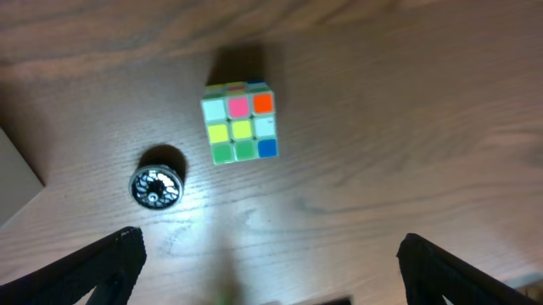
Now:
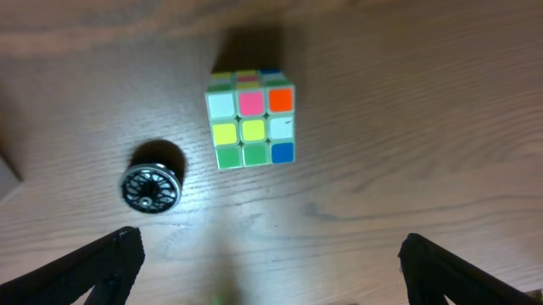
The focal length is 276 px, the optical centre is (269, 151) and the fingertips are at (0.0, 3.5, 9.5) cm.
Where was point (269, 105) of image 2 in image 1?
[253, 108]
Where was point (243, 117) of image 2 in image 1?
[232, 119]
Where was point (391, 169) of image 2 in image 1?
[369, 163]
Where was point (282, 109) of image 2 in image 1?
[264, 111]
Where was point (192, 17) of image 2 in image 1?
[188, 40]
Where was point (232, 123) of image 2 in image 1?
[224, 124]
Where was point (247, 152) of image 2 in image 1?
[237, 148]
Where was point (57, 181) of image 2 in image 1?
[75, 185]
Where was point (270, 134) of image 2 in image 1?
[256, 132]
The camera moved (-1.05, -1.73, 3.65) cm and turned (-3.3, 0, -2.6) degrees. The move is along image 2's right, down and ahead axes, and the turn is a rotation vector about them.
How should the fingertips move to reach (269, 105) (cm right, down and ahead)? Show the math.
In image 1: (253, 108)
Lens distortion: small
With the camera's turn undone = (253, 108) rotated by (3.3, 0, 2.6) degrees = (255, 91)
Disparity in x = 255 - 269 = -14 px
Pixels from centre = 255 - 269 = -14 px
Depth = (focal length · move right - pixels from centre · move ahead) / disparity = (276 · (-1.05) - (-14) · 3.65) / (-14) = (-289.8 - (-51.1)) / (-14) = -238.7 / (-14) = 17.1 cm
Right of the camera = (x - centre x) · depth / focal length = (269 - 269) · 17.1 / 276 = 0.0 cm
Down from the camera = (y - centre y) · depth / focal length = (105 - 151) · 17.1 / 276 = -2.9 cm
From the fingertips = (right, down, depth) - fingertips = (0.0, -2.9, 17.1) - (0.0, 3.5, 9.5) = (0.0, -6.4, 7.6) cm
Between the fingers? no
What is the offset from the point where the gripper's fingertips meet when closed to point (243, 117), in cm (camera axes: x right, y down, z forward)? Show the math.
In image 1: (232, 119)
Lens distortion: small
With the camera's turn undone = (232, 119) rotated by (3.3, 0, 2.6) degrees = (234, 101)
Disparity in y = 101 - 117 = -16 px
Pixels from centre = 101 - 151 = -50 px
Depth = (focal length · move down - pixels from centre · move ahead) / disparity = (276 · (-1.73) - (-50) · 3.65) / (-16) = (-477.48 - (-182.5)) / (-16) = -294.98 / (-16) = 18.4 cm
Right of the camera = (x - centre x) · depth / focal length = (243 - 269) · 18.4 / 276 = -1.7 cm
Down from the camera = (y - centre y) · depth / focal length = (117 - 151) · 18.4 / 276 = -2.3 cm
From the fingertips = (right, down, depth) - fingertips = (-1.7, -2.3, 18.4) - (0.0, 3.5, 9.5) = (-1.7, -5.8, 8.9) cm
Between the fingers? no
